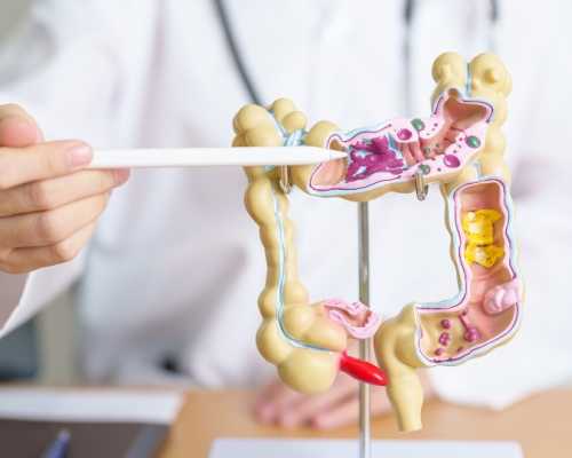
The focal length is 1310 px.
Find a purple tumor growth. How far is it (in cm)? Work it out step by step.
Position in the image: (372, 158)
Edge pixels: (348, 165), (396, 154)
Size in the image = sqrt((396 - 348)**2 + (165 - 154)**2) = 49 px
True size ~ 2.3 cm
Distance = focal length * true size / size in the image = 1310 * 2.3 / 49 = 61.5 cm
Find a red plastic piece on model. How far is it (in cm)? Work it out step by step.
Position in the image: (363, 370)
Edge pixels: (340, 360), (387, 381)
Size in the image = sqrt((387 - 340)**2 + (381 - 360)**2) = 51 px
True size ~ 2.4 cm
Distance = focal length * true size / size in the image = 1310 * 2.4 / 51 = 61.6 cm
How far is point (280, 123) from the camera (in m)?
0.627
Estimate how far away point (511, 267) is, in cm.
59.7
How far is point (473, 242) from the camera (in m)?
0.604
